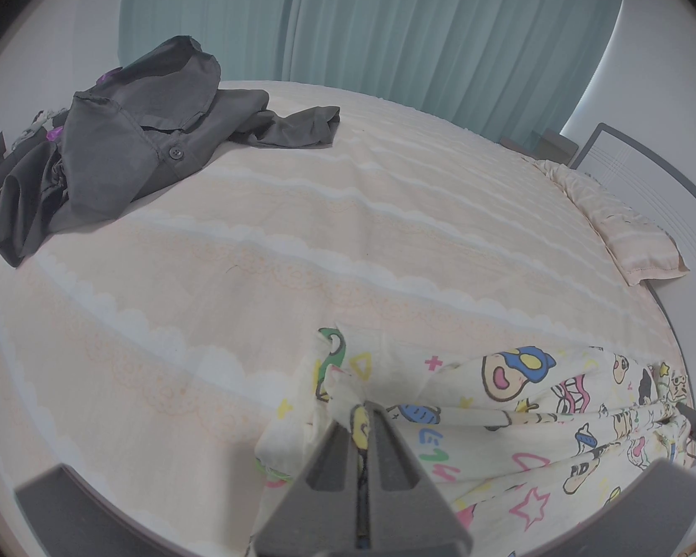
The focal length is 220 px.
the point at (x=189, y=391) depth value (mm): 71
range delta the point at (x=218, y=205) minus the point at (x=491, y=399) (mm): 68
depth to the point at (x=452, y=388) (mm): 83
